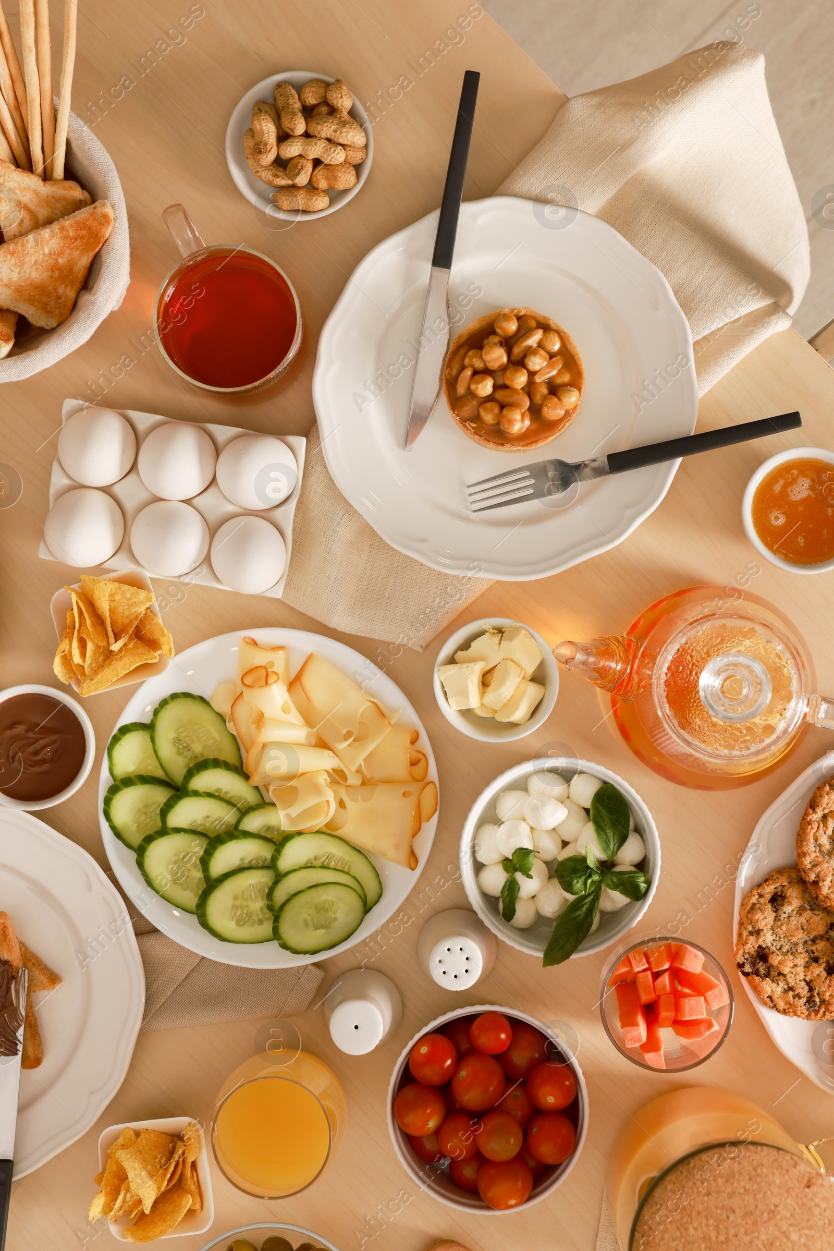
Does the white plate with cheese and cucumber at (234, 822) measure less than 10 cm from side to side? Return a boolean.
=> false
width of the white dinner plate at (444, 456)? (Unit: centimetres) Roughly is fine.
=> 24
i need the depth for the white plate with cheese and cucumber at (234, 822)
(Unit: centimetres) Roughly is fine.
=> 67
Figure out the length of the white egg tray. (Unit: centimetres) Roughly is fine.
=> 15
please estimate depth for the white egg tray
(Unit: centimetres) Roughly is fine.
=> 64
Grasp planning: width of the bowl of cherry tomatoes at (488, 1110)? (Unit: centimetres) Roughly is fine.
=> 12
